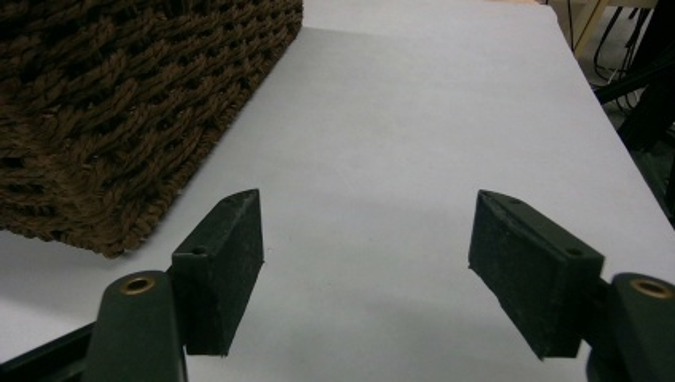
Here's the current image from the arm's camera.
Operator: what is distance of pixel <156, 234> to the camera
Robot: 14.8cm
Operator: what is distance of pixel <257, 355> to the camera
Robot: 11.4cm
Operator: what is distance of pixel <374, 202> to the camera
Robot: 16.2cm
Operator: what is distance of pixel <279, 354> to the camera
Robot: 11.4cm
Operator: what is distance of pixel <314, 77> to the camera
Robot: 24.5cm
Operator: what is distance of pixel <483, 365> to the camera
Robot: 11.2cm
